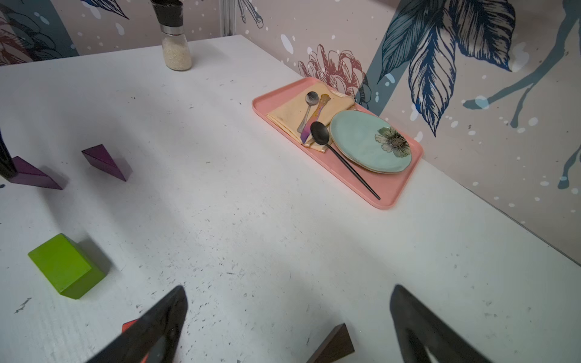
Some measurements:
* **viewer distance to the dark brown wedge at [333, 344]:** 22.2 centimeters
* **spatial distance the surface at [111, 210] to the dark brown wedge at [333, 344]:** 33.0 centimeters
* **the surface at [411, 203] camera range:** 41.3 centimeters
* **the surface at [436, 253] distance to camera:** 35.4 centimeters
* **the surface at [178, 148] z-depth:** 37.5 centimeters
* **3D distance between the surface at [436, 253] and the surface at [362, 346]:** 20.8 centimeters
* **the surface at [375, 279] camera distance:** 30.3 centimeters
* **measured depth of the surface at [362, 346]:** 25.1 centimeters
